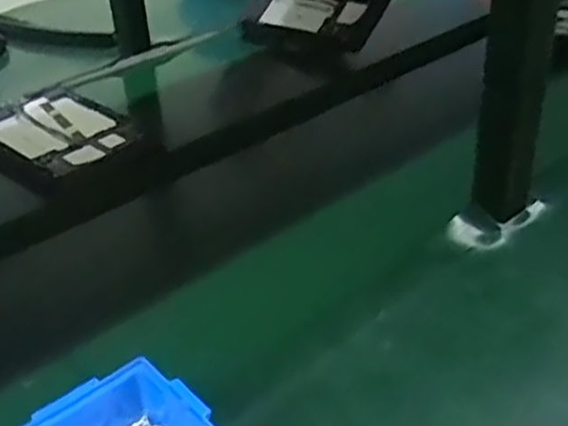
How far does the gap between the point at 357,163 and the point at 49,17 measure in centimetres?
61.6

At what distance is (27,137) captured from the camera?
902mm

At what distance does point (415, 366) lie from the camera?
22.72 inches

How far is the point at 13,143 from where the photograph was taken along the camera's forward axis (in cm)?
89.4

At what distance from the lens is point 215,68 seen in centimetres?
176.6

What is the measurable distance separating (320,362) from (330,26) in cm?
67.9

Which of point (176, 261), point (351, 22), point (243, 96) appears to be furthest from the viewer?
point (243, 96)

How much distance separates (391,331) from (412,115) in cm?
59.4

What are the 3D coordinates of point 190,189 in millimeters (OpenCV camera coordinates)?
(-181, -46, 1378)

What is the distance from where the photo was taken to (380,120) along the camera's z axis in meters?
1.186

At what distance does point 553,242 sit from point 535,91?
0.500 feet

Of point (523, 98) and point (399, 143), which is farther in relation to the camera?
point (399, 143)

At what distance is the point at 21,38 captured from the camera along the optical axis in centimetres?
119.4

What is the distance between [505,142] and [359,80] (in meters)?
0.494

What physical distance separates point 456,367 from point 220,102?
1.390 meters

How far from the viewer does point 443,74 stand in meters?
1.032

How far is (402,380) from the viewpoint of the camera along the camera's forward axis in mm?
567

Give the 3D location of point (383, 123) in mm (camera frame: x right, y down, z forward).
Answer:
(164, -149, 1189)

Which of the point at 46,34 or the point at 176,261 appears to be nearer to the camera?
the point at 46,34

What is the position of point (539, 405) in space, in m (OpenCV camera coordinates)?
(0.195, 0.147, 0.555)

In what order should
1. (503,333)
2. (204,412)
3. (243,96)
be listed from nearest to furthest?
(204,412), (503,333), (243,96)

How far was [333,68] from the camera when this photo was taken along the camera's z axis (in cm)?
117.0

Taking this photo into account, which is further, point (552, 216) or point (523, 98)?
point (552, 216)
